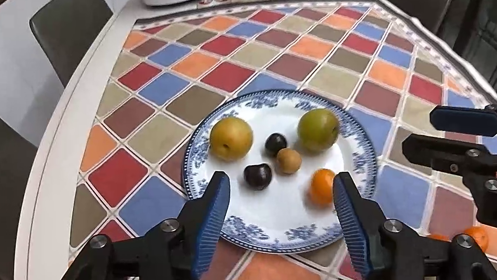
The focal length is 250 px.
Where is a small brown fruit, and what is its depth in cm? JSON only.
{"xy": [288, 160], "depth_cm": 26.3}
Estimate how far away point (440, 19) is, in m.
0.597
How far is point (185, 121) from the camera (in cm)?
33.0
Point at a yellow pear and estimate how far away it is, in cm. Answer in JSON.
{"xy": [230, 138], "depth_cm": 25.9}
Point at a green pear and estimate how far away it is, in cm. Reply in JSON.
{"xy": [318, 125], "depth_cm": 27.3}
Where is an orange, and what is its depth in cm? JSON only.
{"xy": [322, 186], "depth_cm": 23.6}
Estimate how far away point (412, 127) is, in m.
0.330
